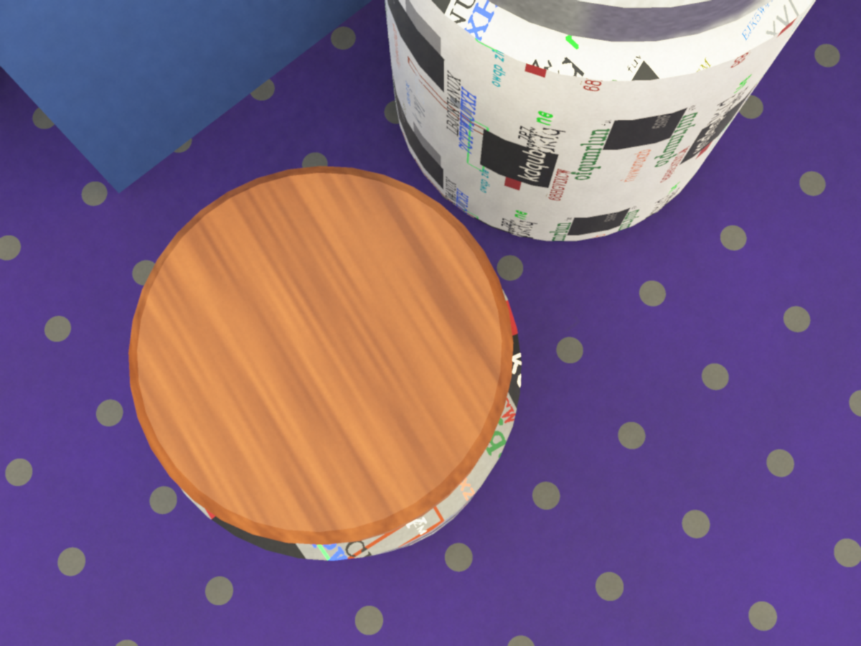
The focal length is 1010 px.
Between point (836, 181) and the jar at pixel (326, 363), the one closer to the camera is the jar at pixel (326, 363).
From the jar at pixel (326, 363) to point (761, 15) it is 9.4 cm.
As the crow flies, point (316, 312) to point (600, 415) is 11.6 cm.
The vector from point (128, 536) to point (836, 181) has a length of 20.9 cm.
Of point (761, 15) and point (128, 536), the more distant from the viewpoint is point (128, 536).
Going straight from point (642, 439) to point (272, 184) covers 13.1 cm.
